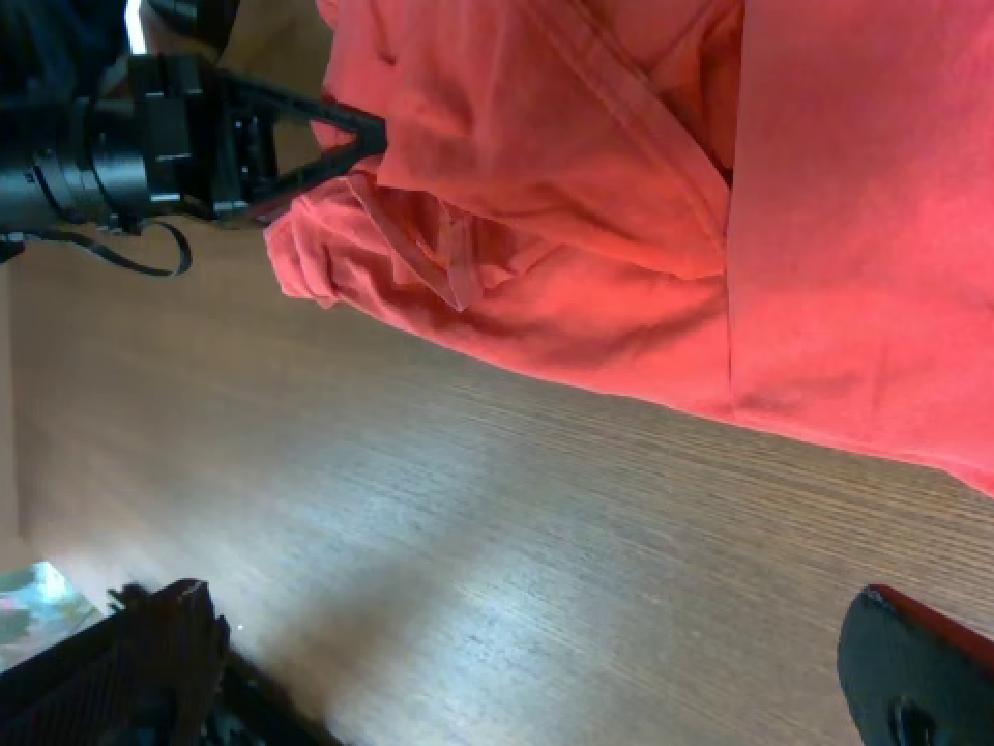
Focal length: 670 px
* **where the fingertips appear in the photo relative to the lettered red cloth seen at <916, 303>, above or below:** below
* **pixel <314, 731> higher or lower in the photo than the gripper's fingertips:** lower
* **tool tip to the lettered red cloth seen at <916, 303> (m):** 0.16
